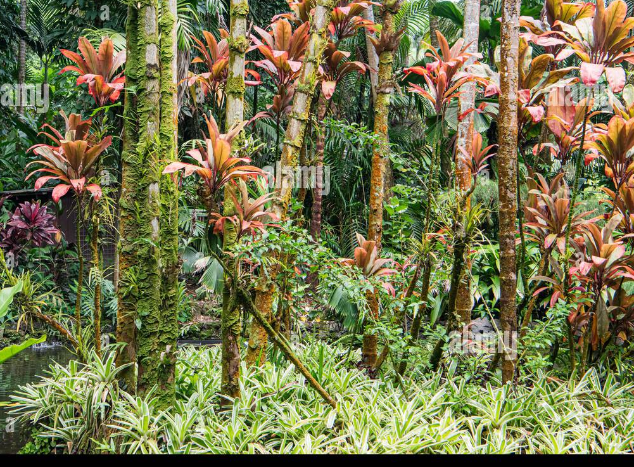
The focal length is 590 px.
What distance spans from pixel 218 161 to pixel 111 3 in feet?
19.1

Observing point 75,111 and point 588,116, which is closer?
point 588,116

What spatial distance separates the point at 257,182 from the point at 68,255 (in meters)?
5.12

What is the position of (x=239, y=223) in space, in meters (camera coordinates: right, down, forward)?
(-0.40, -0.05, 2.98)

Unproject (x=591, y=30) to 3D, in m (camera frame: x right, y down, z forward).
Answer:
(1.46, -1.08, 3.14)

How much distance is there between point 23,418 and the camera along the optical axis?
3.42 metres

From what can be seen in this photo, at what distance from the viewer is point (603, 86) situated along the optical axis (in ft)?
16.8

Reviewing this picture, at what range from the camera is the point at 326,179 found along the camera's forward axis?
6570mm

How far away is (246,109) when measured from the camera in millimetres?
6279

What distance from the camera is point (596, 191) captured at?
15.6 feet

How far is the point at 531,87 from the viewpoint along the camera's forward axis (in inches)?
144

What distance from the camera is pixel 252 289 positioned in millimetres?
3549

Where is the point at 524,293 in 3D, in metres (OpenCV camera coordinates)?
(1.42, 0.41, 4.12)

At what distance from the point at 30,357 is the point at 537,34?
17.2 feet

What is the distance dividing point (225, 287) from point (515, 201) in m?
1.68

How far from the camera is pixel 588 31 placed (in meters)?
3.14

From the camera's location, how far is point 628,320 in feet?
12.1

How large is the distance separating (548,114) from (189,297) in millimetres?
5214

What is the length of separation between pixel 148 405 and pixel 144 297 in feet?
1.77
